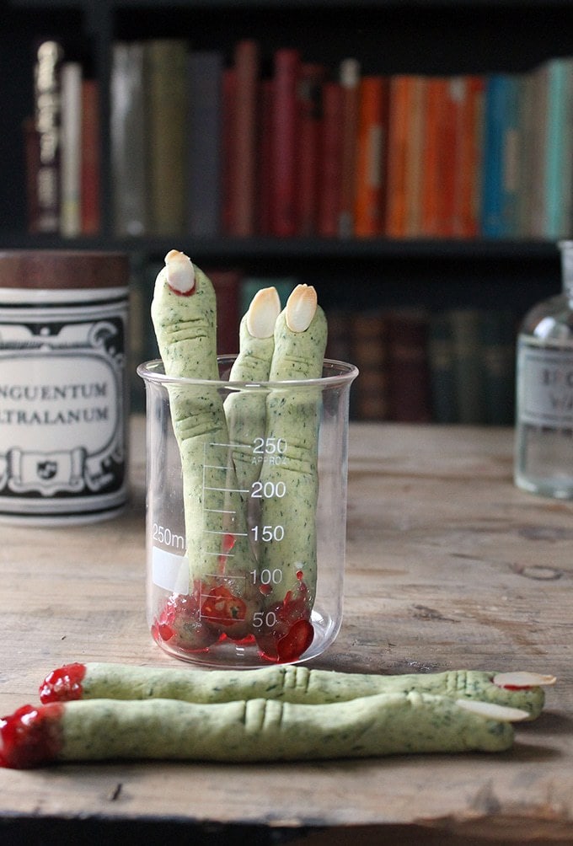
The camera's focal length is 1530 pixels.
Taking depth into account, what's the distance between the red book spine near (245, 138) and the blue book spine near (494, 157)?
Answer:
approximately 0.25 m
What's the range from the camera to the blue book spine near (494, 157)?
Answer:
approximately 1.54 m
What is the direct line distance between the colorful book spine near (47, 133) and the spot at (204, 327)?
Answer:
approximately 0.78 m
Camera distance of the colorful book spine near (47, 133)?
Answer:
approximately 1.56 m
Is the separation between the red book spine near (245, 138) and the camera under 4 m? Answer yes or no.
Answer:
yes
